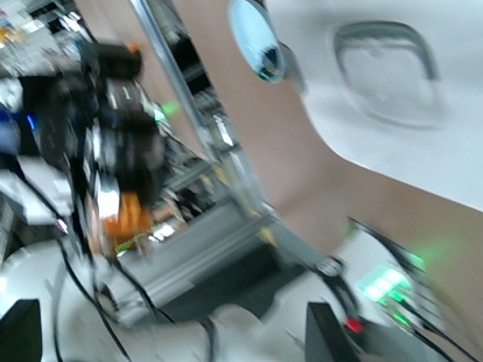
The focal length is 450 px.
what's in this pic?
A tilted, blurry view of a cluttered workspace with dark equipment and cables on the left, a brown surface, a white panel and a device with glowing green lights.
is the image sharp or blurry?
Blurry, especially on the left
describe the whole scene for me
The view is tilted, with a brown surface running diagonally between a white panel at upper right and a metal frame on the left. Dark equipment with hanging black cables fills much of the left side, with clutter behind it. At lower right there's a pale device with bright green lights and cables plugged in.
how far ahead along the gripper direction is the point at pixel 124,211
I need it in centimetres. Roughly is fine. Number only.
15
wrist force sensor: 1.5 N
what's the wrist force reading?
The wrist force sensor reads 1.5 N.
